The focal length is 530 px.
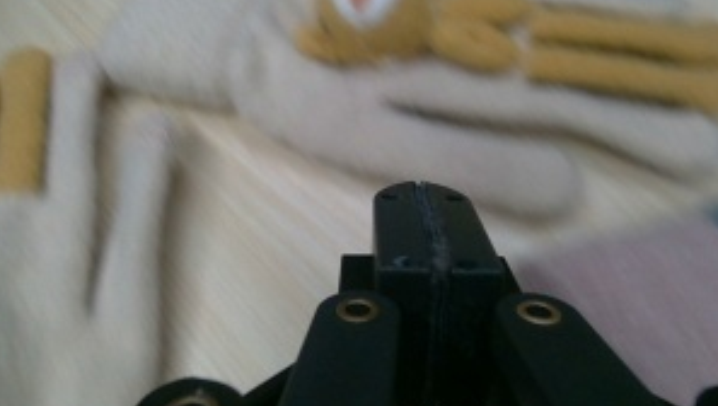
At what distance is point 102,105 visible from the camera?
0.602 feet

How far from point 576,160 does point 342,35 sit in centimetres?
8.2

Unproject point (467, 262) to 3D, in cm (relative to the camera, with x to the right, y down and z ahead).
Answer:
(1.6, 0.9, 7.9)

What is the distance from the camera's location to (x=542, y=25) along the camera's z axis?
0.542ft

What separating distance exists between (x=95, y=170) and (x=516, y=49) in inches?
5.49

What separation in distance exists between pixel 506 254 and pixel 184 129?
0.111 m

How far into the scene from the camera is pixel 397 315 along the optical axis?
2.81 inches

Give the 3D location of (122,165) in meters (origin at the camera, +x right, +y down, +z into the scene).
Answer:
(-0.077, -0.012, 0.171)

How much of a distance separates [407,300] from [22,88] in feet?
0.529

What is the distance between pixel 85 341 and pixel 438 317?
11.3cm

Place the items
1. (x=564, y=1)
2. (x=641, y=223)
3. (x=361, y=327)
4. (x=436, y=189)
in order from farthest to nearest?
(x=564, y=1)
(x=641, y=223)
(x=436, y=189)
(x=361, y=327)

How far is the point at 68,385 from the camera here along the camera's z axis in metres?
0.142

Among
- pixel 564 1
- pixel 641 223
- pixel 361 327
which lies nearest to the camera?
pixel 361 327

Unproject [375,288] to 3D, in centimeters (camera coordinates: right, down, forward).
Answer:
(0.3, 1.3, 7.9)

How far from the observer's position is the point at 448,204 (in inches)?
4.00

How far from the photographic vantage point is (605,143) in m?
0.161

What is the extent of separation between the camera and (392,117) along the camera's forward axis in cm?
16.4

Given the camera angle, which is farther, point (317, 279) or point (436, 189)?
point (317, 279)

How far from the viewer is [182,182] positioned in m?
0.167

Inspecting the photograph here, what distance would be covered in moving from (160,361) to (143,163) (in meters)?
0.064

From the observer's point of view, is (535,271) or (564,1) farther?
(564,1)

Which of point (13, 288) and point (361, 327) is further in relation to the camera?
point (13, 288)

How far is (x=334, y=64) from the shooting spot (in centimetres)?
16.6
